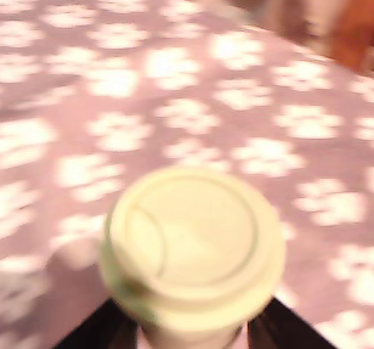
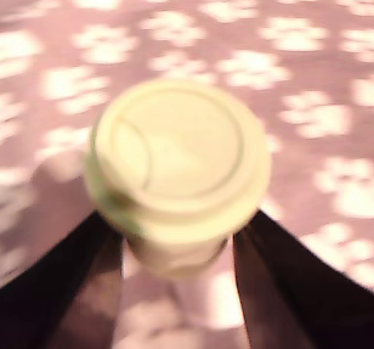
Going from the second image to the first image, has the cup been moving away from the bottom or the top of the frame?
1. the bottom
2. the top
2.
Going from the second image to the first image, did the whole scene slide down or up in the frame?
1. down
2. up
1.
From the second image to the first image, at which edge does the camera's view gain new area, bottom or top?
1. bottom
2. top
2.
